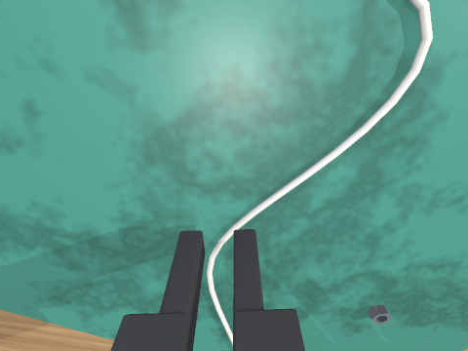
**How far laterally do the gripper fingers have to travel to be aligned with the nut?**
11.1 cm to the right, roughly.

**Sideways move to line up with point 396,219, please.**
It comes to 10.4 cm to the right.

**Estimate how much forward motion is left before the fingertips draw even with the nut.**
0.6 cm more.

**Estimate how much forward motion is left before the fingertips draw even with point 396,219.**
1.6 cm.

**0.8 cm forward along the gripper axis — would that still leave it short of point 172,126?**
Yes.

